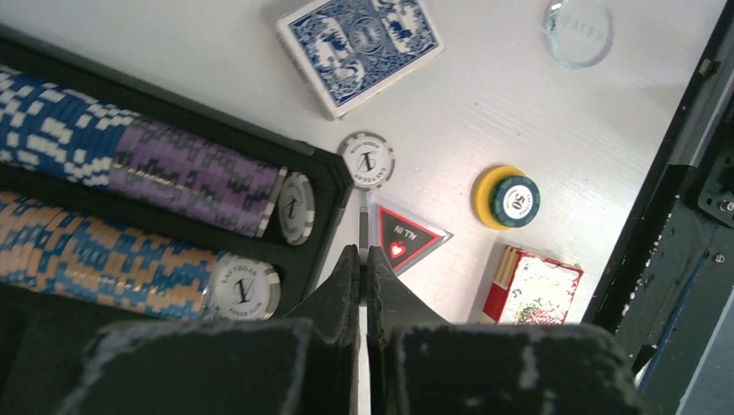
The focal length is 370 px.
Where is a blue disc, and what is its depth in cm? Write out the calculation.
Pixel: (516, 194)
Edge pixels: (515, 176), (515, 227)
Size in the image = 227 - 176 = 51 px
Actual size ≈ 3.9 cm
Distance = focal length × actual size / size in the image = 370 × 3.9 / 51 = 28.3 cm
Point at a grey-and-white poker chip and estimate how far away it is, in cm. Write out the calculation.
Pixel: (365, 149)
Edge pixels: (356, 132), (382, 184)
Size in the image = √((382 - 356)² + (184 - 132)²) = 58 px
Actual size ≈ 4.0 cm
Distance = focal length × actual size / size in the image = 370 × 4.0 / 58 = 25.5 cm
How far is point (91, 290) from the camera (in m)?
0.164
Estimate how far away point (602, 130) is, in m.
0.311
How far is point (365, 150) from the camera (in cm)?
25.7
